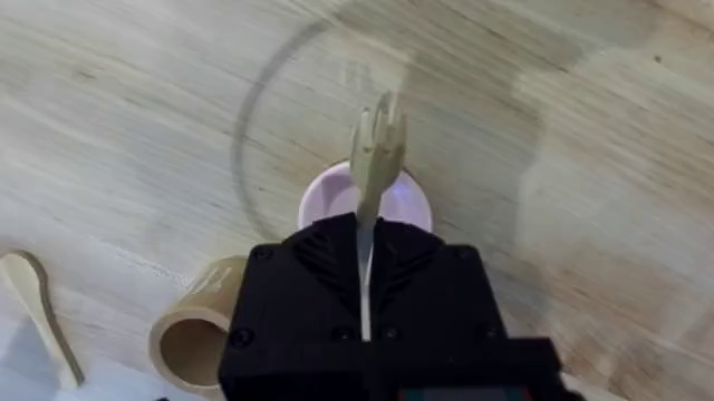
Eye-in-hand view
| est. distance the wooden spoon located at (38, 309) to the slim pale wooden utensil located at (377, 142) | 27.2 cm. |
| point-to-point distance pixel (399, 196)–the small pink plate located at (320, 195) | 4.7 cm. |
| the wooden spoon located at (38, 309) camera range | 28.4 cm. |
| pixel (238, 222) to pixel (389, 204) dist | 9.7 cm. |
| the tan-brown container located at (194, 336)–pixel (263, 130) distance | 13.1 cm. |
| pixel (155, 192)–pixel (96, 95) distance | 6.6 cm. |
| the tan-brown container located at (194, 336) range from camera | 24.6 cm. |
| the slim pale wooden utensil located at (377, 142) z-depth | 18.9 cm. |
